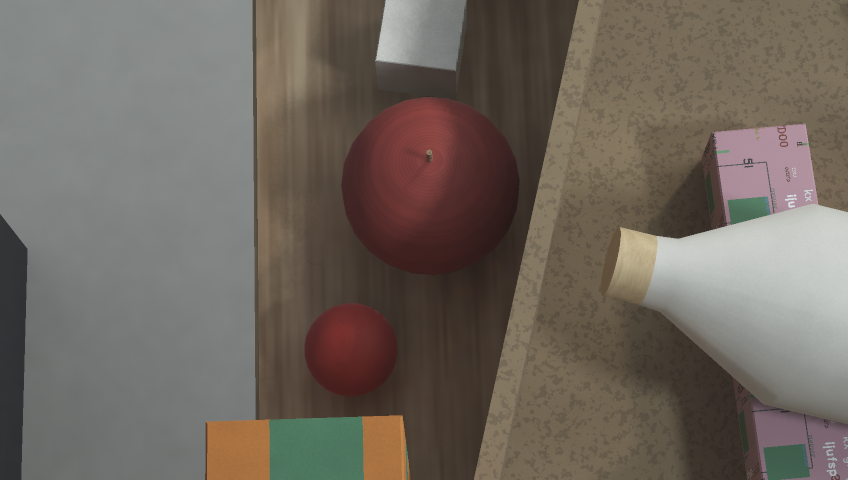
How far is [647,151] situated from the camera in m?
0.905

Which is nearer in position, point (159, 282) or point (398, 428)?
point (398, 428)

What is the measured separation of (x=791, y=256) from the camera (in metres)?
0.766

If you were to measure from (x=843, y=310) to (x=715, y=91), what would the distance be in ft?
0.620

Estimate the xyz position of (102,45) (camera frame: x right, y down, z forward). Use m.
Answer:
(-0.328, -0.199, 1.916)

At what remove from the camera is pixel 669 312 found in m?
0.788

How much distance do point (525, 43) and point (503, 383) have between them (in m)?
0.231

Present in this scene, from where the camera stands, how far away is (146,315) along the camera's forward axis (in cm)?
183.5

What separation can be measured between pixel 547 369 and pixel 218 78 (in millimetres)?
1086

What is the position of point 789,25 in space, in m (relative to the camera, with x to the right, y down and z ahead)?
(0.180, -0.105, 0.923)

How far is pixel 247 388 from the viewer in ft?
5.949

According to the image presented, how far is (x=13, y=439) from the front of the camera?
176.5 centimetres

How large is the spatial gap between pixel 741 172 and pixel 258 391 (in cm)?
24.6

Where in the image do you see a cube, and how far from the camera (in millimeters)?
[421, 46], 884 millimeters

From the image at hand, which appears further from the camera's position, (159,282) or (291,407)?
(159,282)

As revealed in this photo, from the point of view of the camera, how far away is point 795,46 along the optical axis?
91.9cm

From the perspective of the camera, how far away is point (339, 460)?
0.673m

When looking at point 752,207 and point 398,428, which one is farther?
point 752,207
